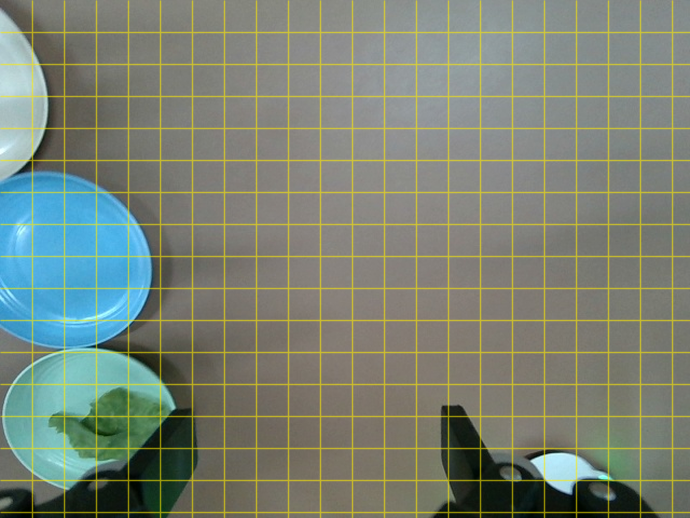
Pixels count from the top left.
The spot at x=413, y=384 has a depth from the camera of 21.7 inches.
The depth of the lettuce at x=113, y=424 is 20.3 inches.
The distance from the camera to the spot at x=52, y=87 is 17.1 inches.
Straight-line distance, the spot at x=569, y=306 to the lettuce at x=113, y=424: 23.7 inches.
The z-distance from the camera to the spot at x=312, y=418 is 21.7 inches.
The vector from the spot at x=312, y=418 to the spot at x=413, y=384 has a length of 5.5 inches.
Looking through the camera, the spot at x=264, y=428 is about 21.6 inches away.
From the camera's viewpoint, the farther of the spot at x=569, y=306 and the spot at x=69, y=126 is the spot at x=569, y=306.
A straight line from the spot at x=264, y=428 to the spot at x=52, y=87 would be 18.3 inches long.
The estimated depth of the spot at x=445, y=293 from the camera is 20.7 inches.
